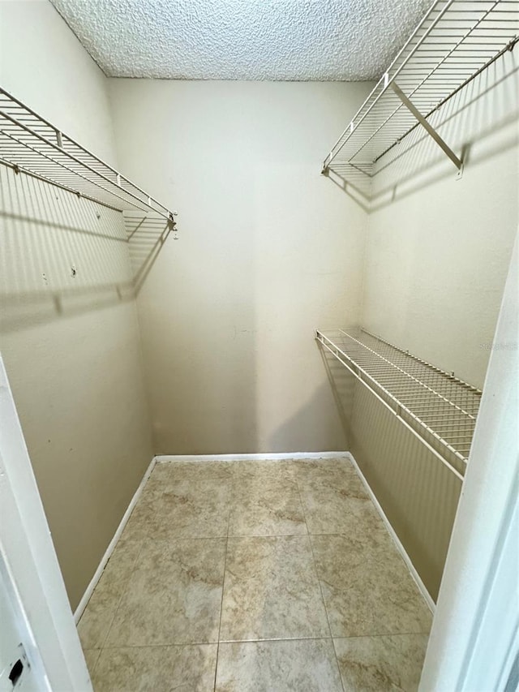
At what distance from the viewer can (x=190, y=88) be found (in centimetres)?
138

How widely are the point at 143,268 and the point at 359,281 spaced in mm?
1315

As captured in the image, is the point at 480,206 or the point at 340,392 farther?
the point at 340,392

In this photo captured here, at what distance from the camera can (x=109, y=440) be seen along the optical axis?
4.30ft

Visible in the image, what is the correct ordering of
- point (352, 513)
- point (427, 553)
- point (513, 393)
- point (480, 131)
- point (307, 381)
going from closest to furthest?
point (513, 393) → point (480, 131) → point (427, 553) → point (352, 513) → point (307, 381)

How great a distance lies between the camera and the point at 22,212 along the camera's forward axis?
84 centimetres

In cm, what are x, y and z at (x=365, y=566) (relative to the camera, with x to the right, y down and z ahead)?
(48, 100, 121)

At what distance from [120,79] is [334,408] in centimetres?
222

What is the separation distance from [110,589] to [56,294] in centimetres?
124

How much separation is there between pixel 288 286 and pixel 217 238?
1.64ft

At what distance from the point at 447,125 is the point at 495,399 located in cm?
109

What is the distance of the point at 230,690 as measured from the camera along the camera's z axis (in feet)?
2.81

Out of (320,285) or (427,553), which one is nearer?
(427,553)

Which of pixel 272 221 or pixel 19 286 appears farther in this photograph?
pixel 272 221

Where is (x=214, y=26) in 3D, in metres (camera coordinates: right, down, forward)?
(-0.18, -1.27, 1.06)

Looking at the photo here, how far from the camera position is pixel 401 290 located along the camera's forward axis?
1.26 metres

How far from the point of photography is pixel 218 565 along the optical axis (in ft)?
4.00

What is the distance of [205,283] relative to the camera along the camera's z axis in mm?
1619

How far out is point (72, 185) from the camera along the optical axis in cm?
112

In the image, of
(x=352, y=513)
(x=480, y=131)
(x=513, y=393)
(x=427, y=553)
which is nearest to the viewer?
(x=513, y=393)

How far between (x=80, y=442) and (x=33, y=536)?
0.78 meters

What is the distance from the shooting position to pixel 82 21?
104 cm

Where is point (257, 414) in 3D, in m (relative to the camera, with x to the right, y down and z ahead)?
(-0.01, 0.48, 1.85)
